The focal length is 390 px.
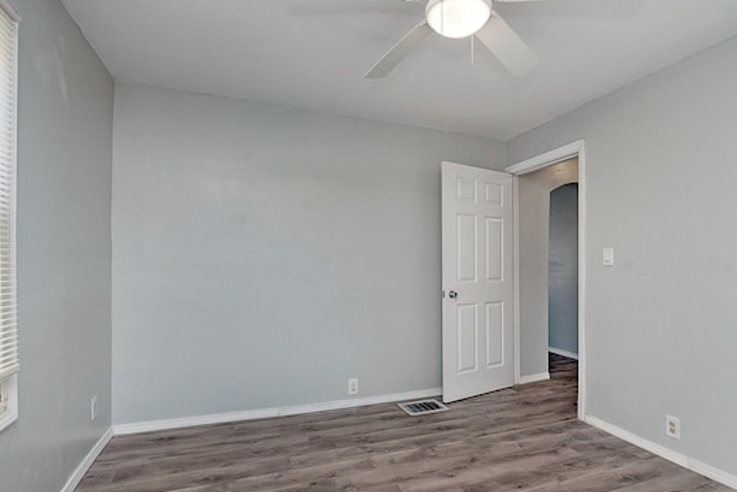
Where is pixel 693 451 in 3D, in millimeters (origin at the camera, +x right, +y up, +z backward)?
(1864, -1177, -2188)

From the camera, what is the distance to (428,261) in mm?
3525

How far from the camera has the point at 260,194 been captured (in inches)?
120

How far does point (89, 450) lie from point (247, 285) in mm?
1310

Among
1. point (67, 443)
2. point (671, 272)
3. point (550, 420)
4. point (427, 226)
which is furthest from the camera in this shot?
point (427, 226)

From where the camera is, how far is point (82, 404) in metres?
2.18

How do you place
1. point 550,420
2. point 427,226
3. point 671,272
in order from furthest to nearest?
point 427,226 > point 550,420 > point 671,272

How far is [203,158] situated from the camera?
2.93m

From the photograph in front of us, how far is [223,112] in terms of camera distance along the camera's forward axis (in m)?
2.98

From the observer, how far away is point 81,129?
2.18 m

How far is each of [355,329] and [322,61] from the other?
6.59ft

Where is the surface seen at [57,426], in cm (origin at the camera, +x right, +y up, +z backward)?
(-145, -84, -187)

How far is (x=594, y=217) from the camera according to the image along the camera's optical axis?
2871 mm

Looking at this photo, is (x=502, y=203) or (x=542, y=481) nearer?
(x=542, y=481)

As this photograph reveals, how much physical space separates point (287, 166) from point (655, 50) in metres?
2.51

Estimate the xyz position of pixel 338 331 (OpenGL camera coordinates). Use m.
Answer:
(-0.24, -0.69, -3.21)

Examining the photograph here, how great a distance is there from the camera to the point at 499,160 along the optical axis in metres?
3.88

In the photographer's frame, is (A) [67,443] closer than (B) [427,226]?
Yes

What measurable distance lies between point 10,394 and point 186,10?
6.01ft

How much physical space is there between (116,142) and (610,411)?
3886mm

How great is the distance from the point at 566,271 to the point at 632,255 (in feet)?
9.09

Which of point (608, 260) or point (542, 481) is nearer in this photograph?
point (542, 481)

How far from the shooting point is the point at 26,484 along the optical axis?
1589 millimetres
